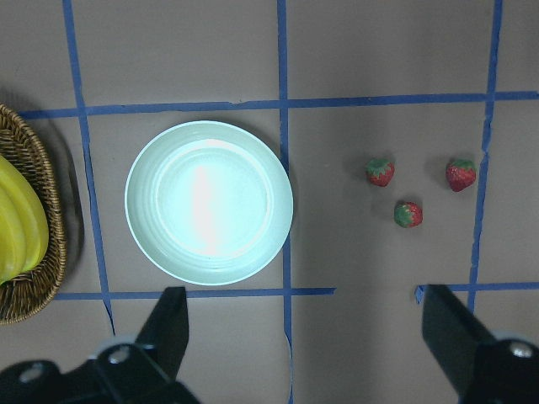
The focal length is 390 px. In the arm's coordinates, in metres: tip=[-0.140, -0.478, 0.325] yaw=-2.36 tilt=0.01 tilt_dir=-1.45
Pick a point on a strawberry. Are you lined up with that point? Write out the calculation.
Strawberry: at (459, 172)
Where the gripper would land: (290, 179)
Gap right in the picture ≈ 0.190 m
Gap up in the picture ≈ 0.009 m
Picture right, in the arm's axes = (cos(yaw), sin(yaw)) = (cos(-2.36), sin(-2.36)) = (-0.710, -0.704)
Picture up, in the arm's axes = (-sin(yaw), cos(yaw)) = (0.704, -0.710)
Move = gap right * picture right + gap up * picture up = 0.190 * (-0.710, -0.704) + 0.009 * (0.704, -0.710) = (-0.129, -0.140) m
Target = tip + move = (-0.140, -0.478) + (-0.129, -0.140) = (-0.269, -0.618) m
Length of the move = sqrt((-0.129)^2 + (-0.140)^2) = 0.190 m
Lined up (within 0.02 m)? 0.190 >= 0.02, so no
